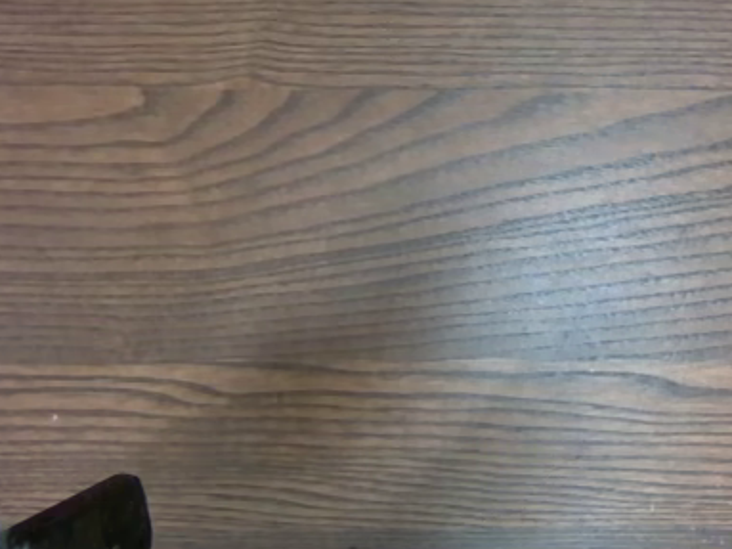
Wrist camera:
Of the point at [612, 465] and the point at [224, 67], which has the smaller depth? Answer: point at [612, 465]
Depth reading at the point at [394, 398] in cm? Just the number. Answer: 27.2
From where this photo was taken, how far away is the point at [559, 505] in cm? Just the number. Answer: 25.7
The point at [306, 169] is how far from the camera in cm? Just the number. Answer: 28.8
